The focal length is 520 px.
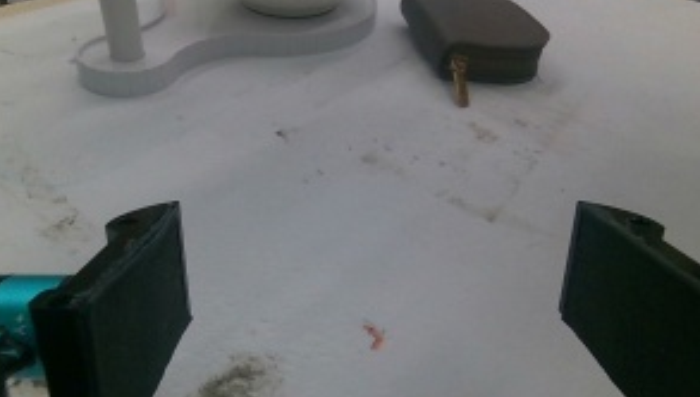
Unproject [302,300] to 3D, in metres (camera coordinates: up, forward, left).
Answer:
(-0.039, 0.199, 0.019)

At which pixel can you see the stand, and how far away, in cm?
[180,46], 33.0 cm

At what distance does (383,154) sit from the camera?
28.3cm

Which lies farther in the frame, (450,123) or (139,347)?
(450,123)

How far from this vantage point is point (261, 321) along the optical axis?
0.189 m

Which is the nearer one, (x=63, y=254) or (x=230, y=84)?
(x=63, y=254)

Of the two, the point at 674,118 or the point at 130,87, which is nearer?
the point at 130,87

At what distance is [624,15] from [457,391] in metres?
0.466

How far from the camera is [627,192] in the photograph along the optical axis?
0.278 meters

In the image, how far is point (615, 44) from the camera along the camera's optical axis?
445 mm

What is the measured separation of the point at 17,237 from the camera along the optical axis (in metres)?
0.208

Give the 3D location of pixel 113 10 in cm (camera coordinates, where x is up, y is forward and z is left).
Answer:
(10.6, 29.3, 13.4)

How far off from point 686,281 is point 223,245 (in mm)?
175

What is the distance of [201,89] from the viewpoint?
1.041ft

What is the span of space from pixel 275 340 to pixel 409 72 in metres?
0.237

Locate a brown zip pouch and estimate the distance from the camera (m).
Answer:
(479, 29), 0.359 m

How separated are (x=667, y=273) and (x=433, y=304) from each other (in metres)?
0.129

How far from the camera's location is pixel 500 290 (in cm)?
21.4

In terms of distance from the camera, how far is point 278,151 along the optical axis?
27.4 centimetres
